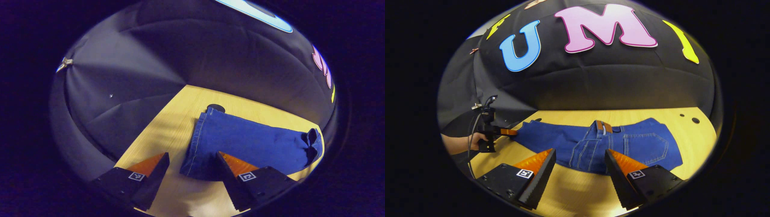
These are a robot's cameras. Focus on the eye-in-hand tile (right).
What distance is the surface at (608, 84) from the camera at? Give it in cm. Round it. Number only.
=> 34
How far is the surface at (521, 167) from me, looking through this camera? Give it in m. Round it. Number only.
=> 0.08
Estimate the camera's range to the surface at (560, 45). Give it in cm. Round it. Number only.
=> 28
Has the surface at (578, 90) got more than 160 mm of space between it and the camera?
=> Yep
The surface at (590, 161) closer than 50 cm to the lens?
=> Yep
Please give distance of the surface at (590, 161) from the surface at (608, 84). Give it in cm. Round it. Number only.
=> 30
